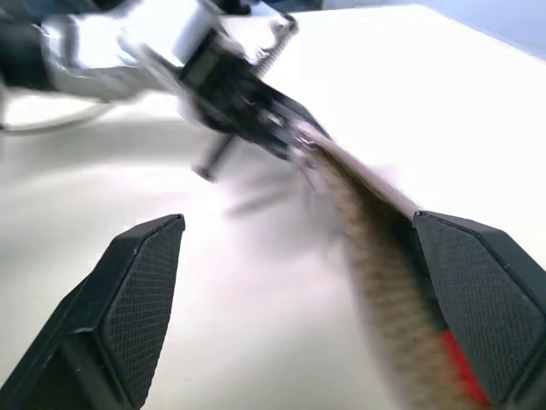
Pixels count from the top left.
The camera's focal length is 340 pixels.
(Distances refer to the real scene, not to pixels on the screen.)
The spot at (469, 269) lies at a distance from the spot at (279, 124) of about 7 inches.
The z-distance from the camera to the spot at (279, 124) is 9 inches.
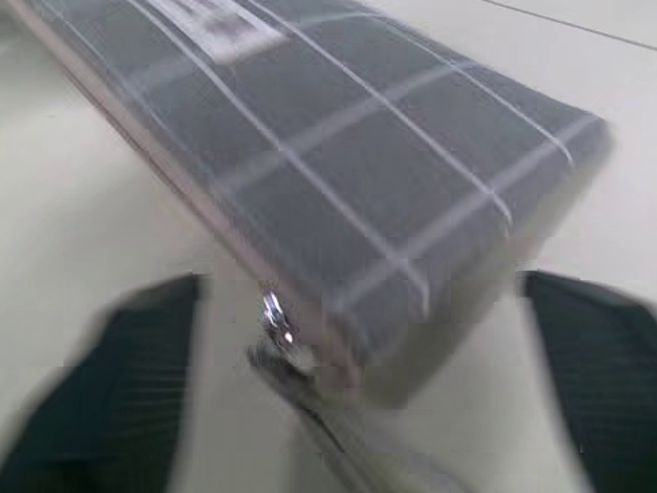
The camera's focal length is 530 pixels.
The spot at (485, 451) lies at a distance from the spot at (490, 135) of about 3 inches.
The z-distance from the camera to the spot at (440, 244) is 5 inches.
